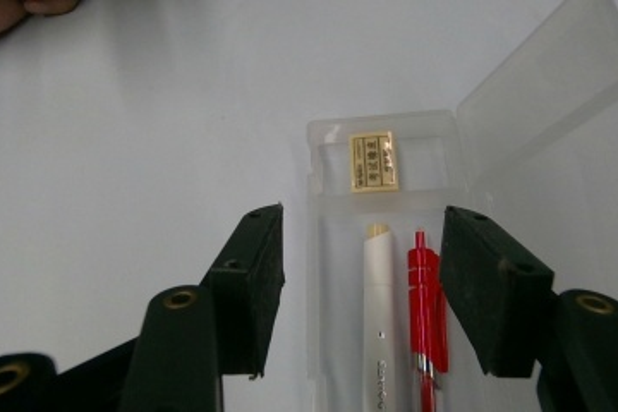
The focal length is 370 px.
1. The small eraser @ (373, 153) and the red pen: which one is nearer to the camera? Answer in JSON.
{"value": "red pen"}
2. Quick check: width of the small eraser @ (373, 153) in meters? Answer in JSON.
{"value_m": 0.021}
